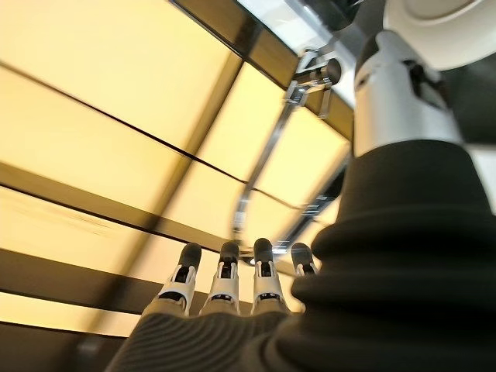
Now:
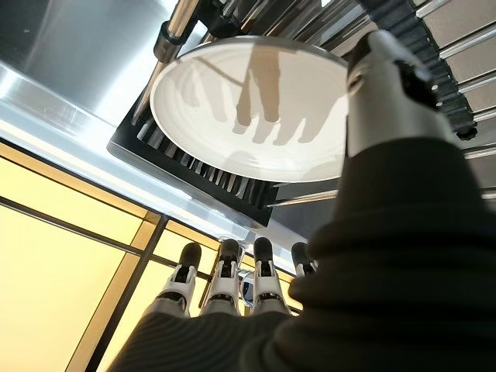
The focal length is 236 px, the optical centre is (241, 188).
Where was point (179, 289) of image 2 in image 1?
on the gripper
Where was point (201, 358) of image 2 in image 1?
on the gripper
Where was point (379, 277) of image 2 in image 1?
on the gripper
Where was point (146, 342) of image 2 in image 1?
on the gripper
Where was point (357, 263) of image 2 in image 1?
on the gripper
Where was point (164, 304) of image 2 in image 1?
on the gripper
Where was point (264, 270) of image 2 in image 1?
on the gripper
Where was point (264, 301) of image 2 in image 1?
on the gripper
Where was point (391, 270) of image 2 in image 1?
on the gripper
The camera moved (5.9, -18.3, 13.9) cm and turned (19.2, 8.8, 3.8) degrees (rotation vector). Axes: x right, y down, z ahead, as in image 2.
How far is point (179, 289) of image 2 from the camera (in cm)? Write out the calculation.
In image 1: it moves with the camera, so can't triangulate
Depth by eye ≈ 9.3 cm
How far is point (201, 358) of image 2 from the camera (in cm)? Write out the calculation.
In image 1: it moves with the camera, so can't triangulate
Depth by eye ≈ 6.0 cm
